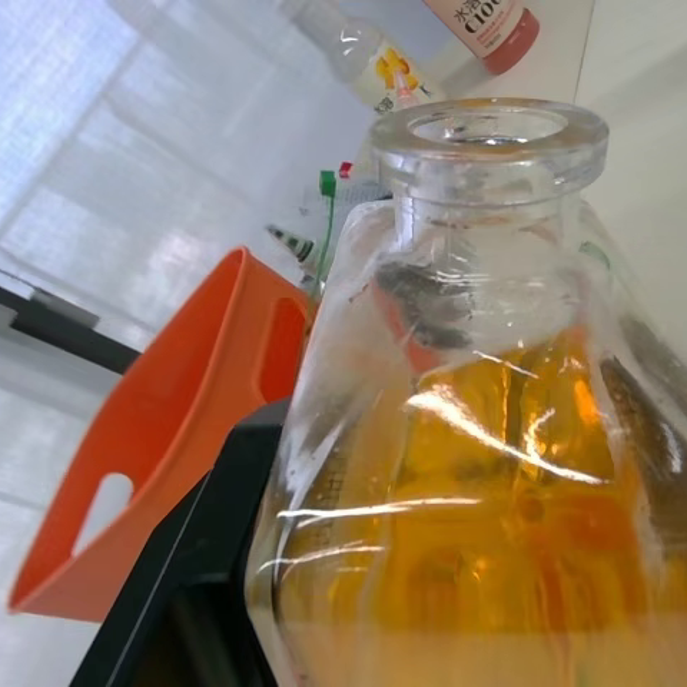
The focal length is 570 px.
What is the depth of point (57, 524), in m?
0.395
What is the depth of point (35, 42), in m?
0.661
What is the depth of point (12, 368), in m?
0.587
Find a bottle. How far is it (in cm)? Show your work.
Location: (365, 60)
Edge pixels: (338, 75), (379, 31)
Size in pixels = sqrt((379 - 338)^2 + (75 - 31)^2) = 60 px
Actual size ≈ 5.5 cm
Depth = focal length * actual size / size in pixels = 570 * 5.5 / 60 = 52.2 cm
